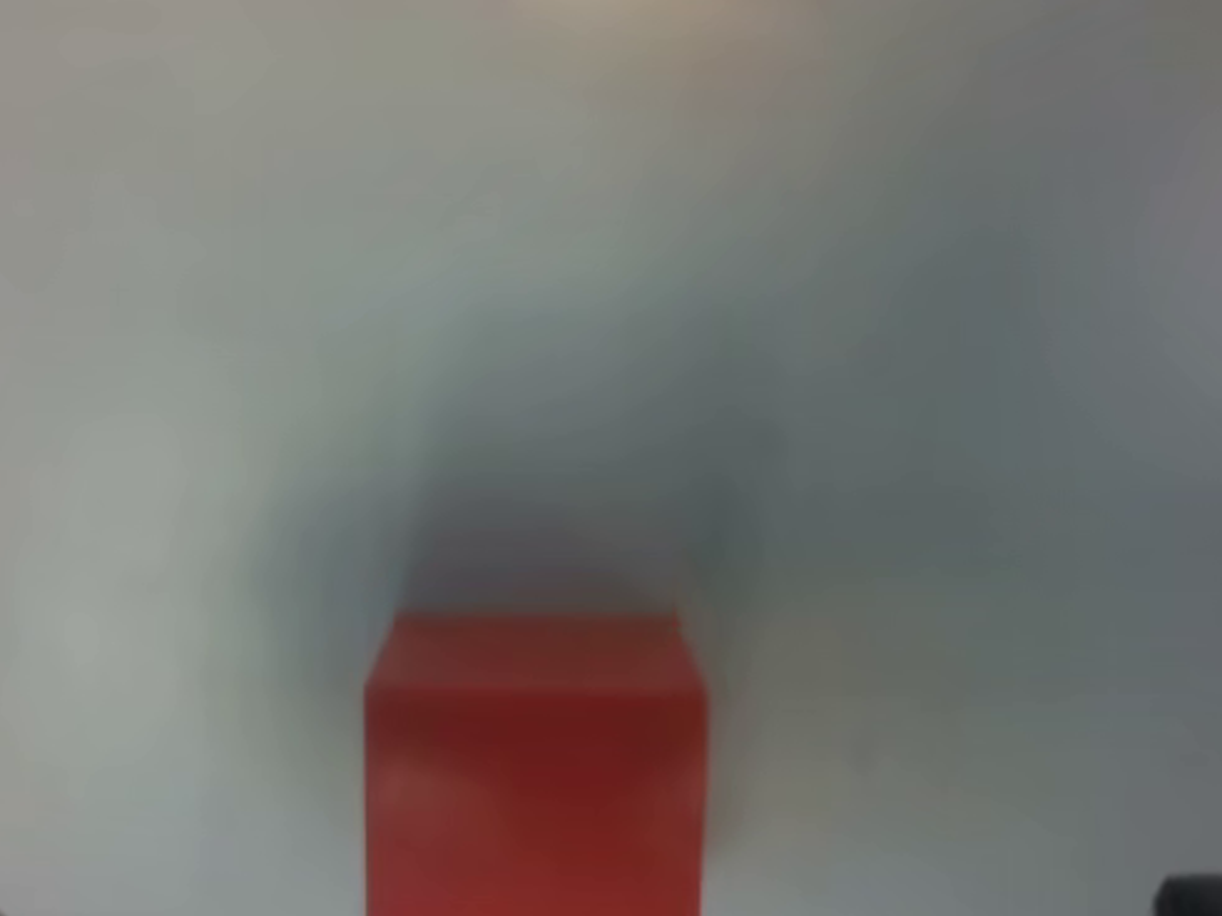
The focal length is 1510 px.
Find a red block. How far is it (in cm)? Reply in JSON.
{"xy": [531, 743], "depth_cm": 17.2}
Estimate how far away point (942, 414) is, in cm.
20.4
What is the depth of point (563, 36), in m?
0.196
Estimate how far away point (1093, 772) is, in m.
0.212
